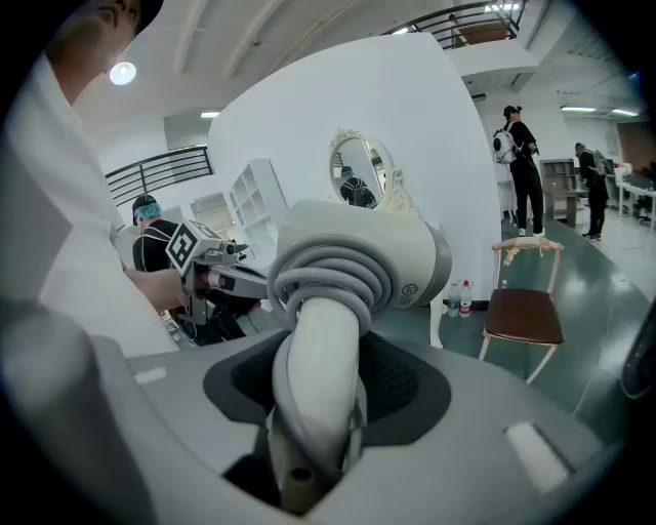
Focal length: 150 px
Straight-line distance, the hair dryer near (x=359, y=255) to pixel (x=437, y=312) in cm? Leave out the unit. 91.9
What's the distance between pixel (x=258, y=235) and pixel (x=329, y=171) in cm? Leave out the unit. 144.4
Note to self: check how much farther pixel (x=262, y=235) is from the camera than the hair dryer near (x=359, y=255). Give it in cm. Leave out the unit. 206.9
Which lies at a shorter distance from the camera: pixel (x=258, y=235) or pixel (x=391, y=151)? pixel (x=391, y=151)
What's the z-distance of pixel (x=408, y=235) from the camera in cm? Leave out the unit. 10.0
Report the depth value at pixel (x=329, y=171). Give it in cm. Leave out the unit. 119.2
